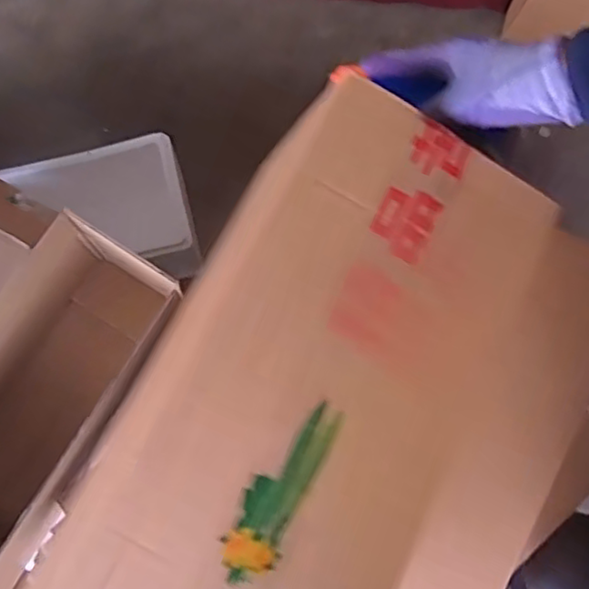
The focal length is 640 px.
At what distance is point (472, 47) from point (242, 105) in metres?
0.947

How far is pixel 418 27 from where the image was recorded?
130.0 cm

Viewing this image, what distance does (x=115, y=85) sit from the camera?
130.0cm

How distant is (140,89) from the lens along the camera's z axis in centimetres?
130.6

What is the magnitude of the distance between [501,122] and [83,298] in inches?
27.87

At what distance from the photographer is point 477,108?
17.15 inches

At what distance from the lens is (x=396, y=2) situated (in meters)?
1.343

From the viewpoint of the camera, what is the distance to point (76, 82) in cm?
129.0

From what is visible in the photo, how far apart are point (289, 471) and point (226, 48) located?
3.737 feet

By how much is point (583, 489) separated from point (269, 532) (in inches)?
21.39

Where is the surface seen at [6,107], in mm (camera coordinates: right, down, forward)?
(-599, -388, 1253)

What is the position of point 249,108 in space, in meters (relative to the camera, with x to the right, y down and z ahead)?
(-0.097, -0.401, 1.341)

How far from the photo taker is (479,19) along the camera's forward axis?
1.304 metres

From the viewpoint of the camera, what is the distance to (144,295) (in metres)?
0.980

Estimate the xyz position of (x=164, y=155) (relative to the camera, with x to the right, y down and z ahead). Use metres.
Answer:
(-0.227, -0.243, 1.079)

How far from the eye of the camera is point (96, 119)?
1282 mm

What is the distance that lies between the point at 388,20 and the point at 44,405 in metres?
0.990
